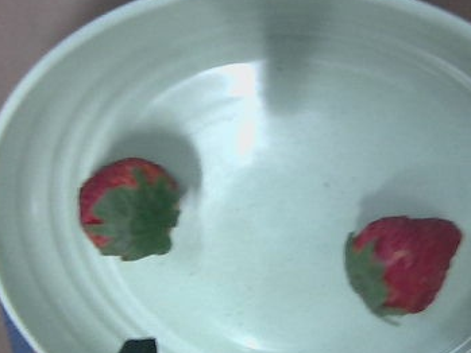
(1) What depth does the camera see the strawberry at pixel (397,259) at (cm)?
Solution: 19.2
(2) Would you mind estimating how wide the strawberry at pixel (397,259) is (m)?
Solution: 0.033
